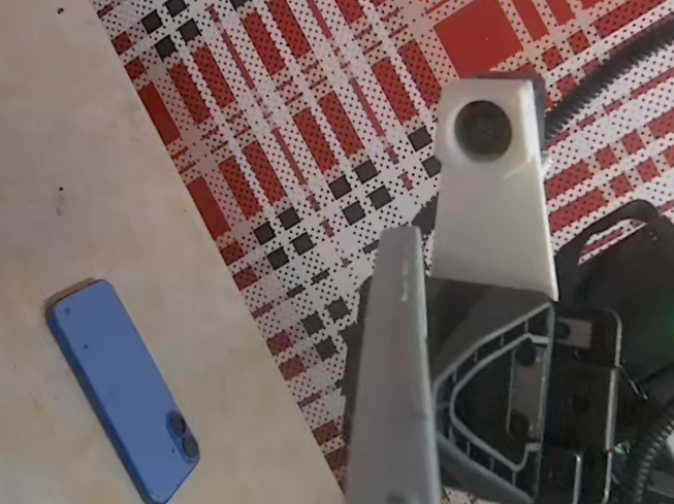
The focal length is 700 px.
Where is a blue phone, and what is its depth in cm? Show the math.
Pixel: (89, 318)
Edge pixels: (72, 290), (179, 487)
Size in the image = sqrt((179 - 72)^2 + (487 - 290)^2) = 224 px
Real size ≈ 14.7 cm
Distance = focal length * real size / size in the image = 700 * 14.7 / 224 = 45.9 cm
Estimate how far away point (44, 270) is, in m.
0.476
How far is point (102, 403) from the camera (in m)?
0.457
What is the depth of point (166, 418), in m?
0.505
